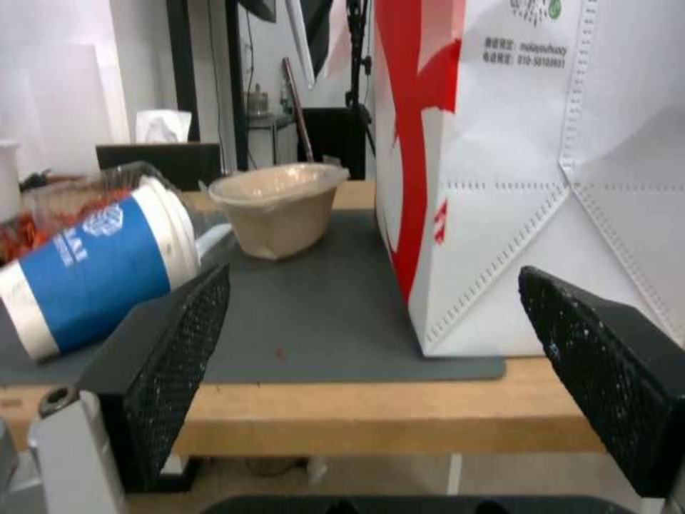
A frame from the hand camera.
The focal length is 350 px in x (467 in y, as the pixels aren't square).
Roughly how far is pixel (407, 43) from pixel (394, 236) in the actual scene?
Best guess: 5.0 in.
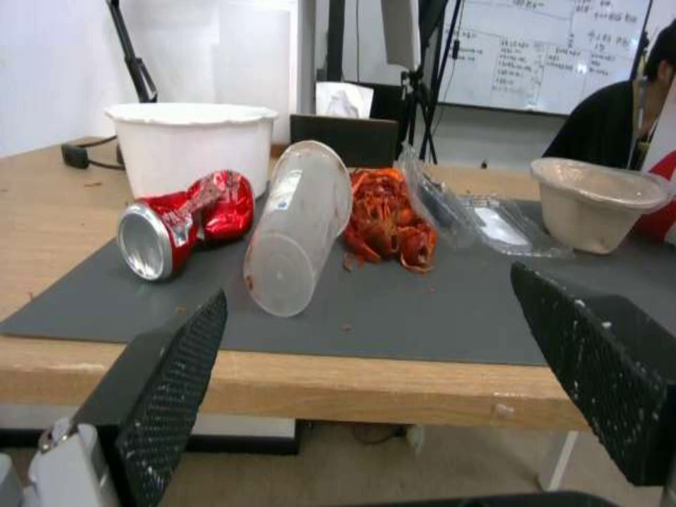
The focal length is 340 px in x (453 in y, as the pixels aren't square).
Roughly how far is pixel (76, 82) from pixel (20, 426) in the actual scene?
Best guess: 33.7 in.
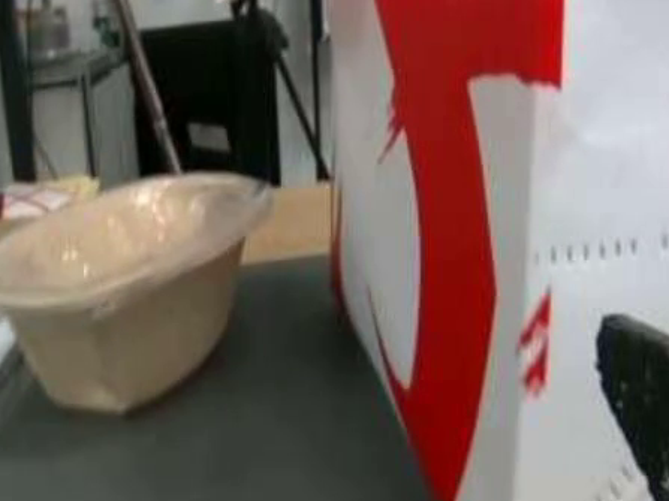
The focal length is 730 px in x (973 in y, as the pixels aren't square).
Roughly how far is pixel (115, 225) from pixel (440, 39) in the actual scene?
Best guess: 12.2 in.
